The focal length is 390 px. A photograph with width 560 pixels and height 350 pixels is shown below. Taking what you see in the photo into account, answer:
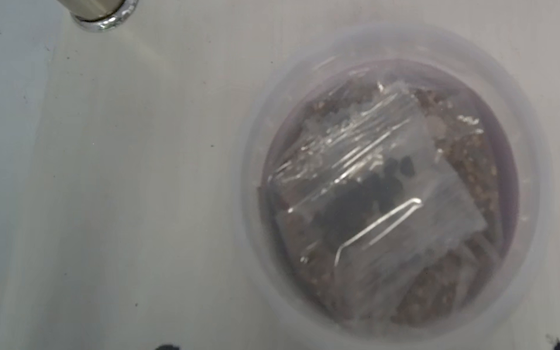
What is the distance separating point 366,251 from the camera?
0.279 ft

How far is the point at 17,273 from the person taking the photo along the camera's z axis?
0.570 ft

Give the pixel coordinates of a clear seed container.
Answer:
(394,195)

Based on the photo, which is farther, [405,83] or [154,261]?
[154,261]

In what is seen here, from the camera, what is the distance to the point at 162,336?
0.503 ft

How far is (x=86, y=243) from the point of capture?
169 mm

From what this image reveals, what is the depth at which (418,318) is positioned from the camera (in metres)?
0.076

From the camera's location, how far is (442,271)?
0.256 ft

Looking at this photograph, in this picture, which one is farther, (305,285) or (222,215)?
(222,215)

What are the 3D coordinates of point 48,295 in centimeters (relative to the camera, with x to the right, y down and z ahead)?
(-7.9, 3.9, 16.8)

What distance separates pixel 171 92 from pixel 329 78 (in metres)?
0.098

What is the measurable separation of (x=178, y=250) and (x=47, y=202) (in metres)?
0.056

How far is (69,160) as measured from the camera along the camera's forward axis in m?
0.179

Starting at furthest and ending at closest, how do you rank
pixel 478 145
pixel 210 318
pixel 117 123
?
1. pixel 117 123
2. pixel 210 318
3. pixel 478 145

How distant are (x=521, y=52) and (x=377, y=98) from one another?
0.293 ft

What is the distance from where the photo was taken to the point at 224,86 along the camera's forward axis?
0.168m

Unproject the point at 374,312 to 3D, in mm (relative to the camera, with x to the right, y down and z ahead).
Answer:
(19, 26, 79)
